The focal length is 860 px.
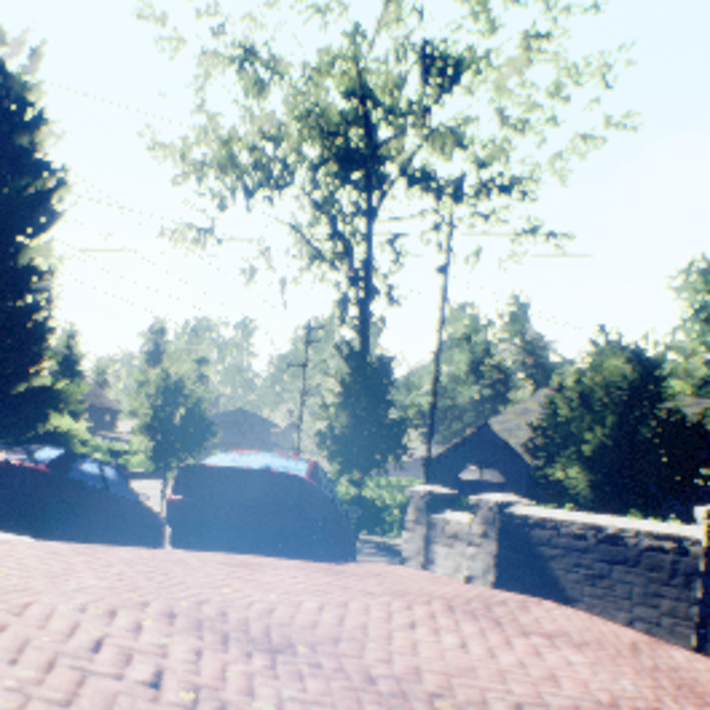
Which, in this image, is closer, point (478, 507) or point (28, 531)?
point (478, 507)

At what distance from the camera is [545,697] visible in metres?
4.81

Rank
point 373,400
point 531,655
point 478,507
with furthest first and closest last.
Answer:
point 373,400, point 478,507, point 531,655

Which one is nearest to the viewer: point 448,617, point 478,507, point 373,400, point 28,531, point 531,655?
point 531,655

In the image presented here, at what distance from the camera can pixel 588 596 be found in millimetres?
7561

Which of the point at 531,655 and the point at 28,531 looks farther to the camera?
the point at 28,531

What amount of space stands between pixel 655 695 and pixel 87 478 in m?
9.75

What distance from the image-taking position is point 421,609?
263 inches

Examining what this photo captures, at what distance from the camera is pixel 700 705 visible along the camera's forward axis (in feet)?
17.1

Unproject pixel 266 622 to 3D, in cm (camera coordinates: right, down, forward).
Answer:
(-61, 183, 556)

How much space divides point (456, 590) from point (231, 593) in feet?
7.95

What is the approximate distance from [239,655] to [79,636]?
3.08ft

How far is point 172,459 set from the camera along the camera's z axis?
33.7 metres

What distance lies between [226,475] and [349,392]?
22.3 metres

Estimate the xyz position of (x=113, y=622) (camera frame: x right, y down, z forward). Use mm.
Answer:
(-1508, 1678, 5004)

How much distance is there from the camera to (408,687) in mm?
4624

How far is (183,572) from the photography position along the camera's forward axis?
292 inches

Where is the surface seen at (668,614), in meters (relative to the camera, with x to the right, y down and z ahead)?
(2.46, 2.12, 6.97)

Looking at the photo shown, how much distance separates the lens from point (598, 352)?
19.9 m

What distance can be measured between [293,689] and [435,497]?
5564 mm

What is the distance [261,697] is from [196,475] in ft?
21.2

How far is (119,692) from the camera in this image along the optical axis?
3780mm

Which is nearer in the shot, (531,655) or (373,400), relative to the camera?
(531,655)
